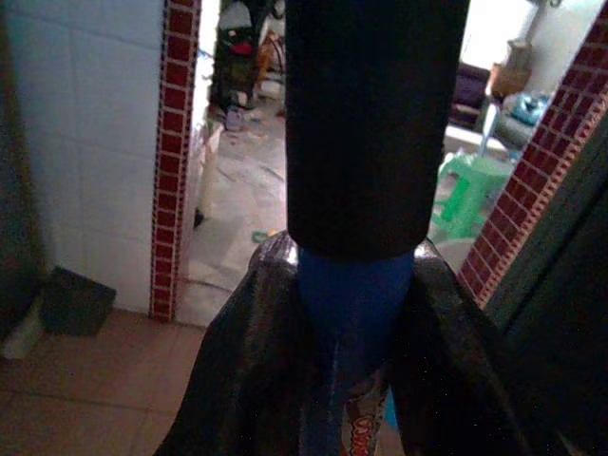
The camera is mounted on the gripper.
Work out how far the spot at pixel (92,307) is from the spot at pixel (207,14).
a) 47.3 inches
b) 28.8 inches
b
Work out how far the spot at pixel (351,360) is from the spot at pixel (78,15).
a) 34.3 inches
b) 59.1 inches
a
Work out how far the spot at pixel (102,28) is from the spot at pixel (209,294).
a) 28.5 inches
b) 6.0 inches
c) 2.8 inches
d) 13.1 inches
a
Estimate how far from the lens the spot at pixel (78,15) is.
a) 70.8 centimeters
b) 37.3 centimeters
a
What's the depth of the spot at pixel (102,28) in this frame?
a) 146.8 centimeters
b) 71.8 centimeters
b
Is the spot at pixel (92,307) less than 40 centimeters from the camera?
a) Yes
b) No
b
